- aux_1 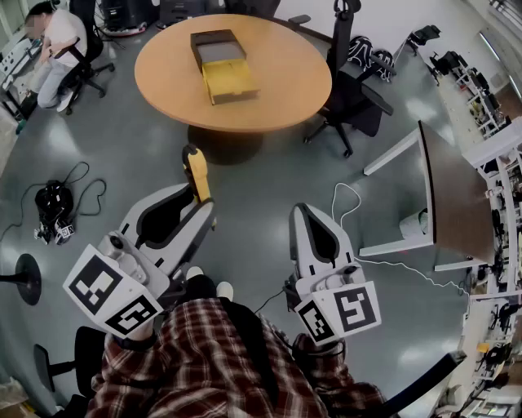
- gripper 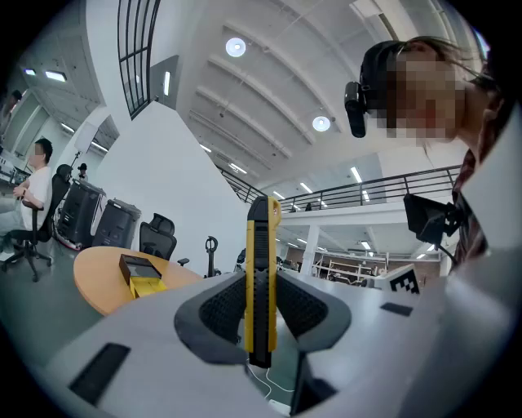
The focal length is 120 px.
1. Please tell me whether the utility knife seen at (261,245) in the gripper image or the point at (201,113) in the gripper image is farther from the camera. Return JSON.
{"estimate": "point at (201,113) in the gripper image"}
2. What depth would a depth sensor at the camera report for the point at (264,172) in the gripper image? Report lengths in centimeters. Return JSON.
{"estimate_cm": 738}
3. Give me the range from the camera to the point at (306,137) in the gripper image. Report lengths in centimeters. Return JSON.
{"estimate_cm": 472}
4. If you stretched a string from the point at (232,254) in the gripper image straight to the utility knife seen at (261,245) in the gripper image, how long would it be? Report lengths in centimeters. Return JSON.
{"estimate_cm": 327}
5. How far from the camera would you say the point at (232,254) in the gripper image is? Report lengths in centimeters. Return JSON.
{"estimate_cm": 310}
